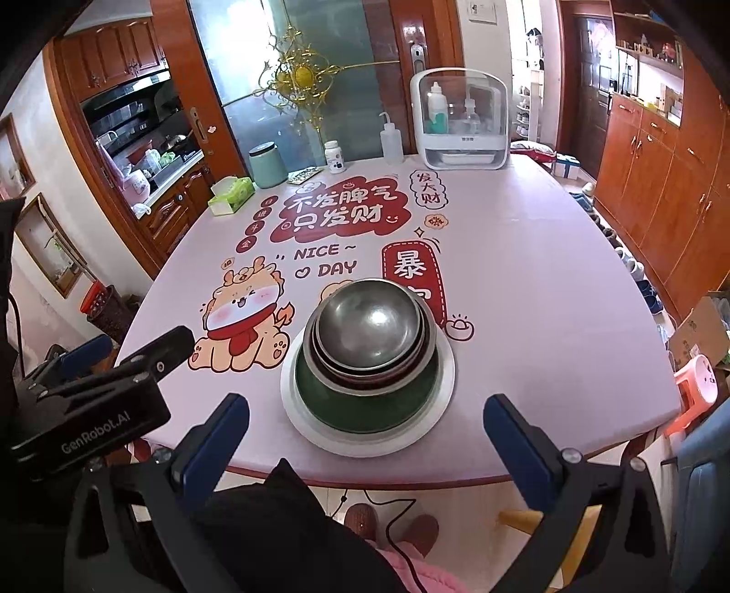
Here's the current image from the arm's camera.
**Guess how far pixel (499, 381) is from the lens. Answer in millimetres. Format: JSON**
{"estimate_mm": 325}

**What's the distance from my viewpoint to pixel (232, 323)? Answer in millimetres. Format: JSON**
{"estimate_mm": 466}

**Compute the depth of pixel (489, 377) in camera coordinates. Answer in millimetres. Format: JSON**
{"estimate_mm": 332}

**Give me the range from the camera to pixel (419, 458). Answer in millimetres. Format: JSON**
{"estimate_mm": 288}

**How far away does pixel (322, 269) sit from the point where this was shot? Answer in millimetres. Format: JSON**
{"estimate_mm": 508}

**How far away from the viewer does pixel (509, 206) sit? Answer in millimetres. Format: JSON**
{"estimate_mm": 549}

